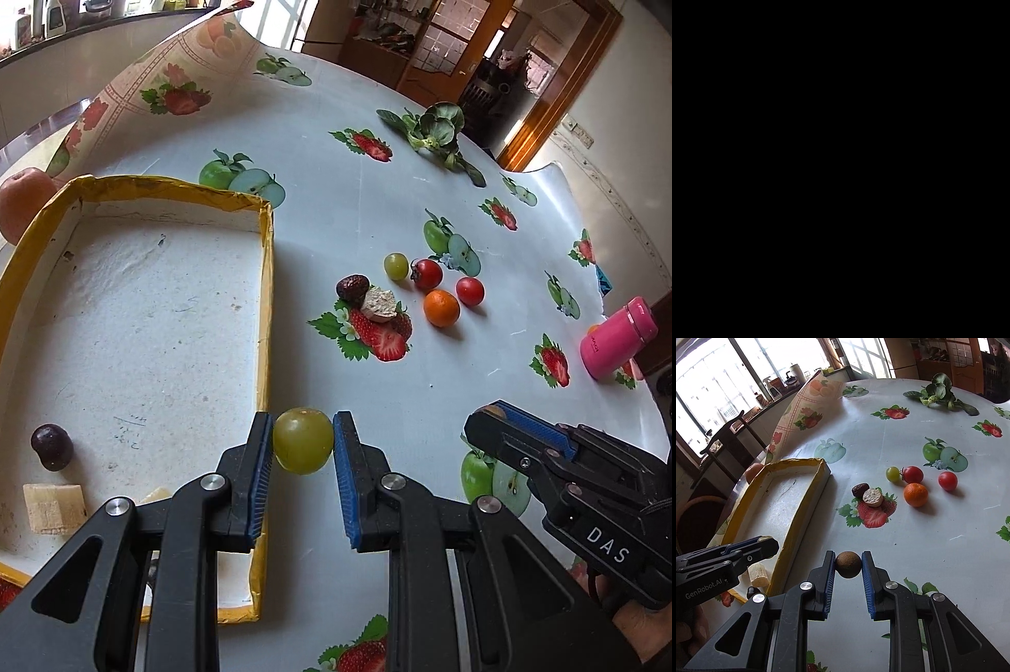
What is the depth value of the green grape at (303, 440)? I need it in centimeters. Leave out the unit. 11.2
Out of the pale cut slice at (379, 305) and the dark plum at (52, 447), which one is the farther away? pale cut slice
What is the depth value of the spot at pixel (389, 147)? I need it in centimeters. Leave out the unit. 39.4
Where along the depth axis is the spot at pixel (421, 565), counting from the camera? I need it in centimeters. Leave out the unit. 5.3
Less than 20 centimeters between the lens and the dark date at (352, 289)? No
